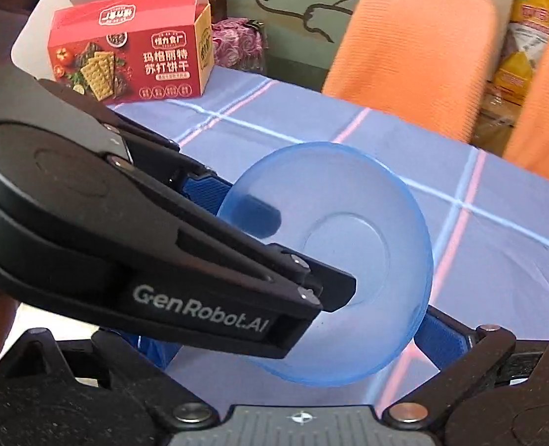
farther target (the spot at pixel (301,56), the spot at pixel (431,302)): the spot at pixel (301,56)
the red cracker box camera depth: 44cm
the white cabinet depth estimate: white cabinet not visible
